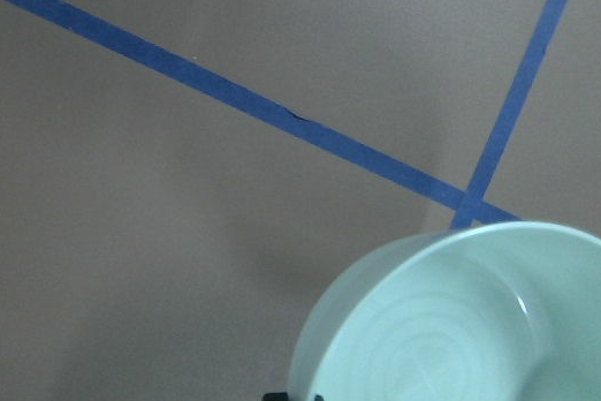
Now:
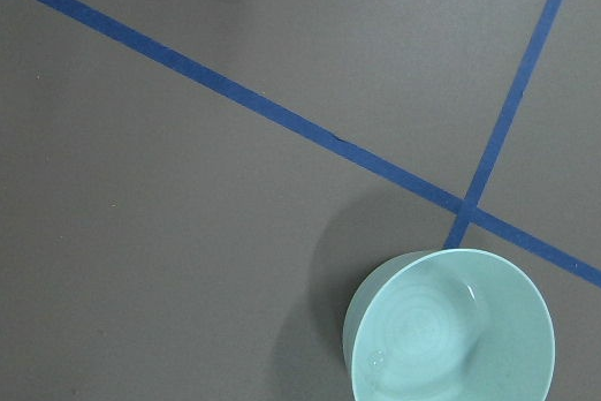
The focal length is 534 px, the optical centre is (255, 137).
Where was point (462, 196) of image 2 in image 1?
[463, 187]
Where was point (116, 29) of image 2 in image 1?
out of view
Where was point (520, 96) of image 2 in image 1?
[543, 52]
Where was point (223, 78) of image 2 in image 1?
[139, 40]
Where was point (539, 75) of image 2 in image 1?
[569, 24]
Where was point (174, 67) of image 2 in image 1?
[70, 26]
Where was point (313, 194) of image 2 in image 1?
[265, 189]
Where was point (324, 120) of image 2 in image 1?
[277, 92]
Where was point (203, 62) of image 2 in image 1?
[110, 19]
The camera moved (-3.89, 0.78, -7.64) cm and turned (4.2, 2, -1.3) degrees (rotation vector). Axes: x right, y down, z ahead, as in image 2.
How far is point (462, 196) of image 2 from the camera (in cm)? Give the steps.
Match in image 1: (463, 187)
Lens distortion: small
Corrected for the turn = (463, 187) rotated by (-4.2, -2, 1.3) degrees = (442, 230)
Disparity in y = 230 - 196 = 34 px
Pixels from centre = 230 - 137 = 93 px
Depth = (focal length * move down - pixels from centre * move ahead) / disparity = (534 * 0.78 - 93 * (-7.64)) / 34 = (416.52 - (-710.52)) / 34 = 1127.04 / 34 = 33.1 cm
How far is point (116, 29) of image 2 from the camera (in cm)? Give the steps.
Match in image 1: out of view, so can't triangulate
Depth by eye ≈ 29.6 cm
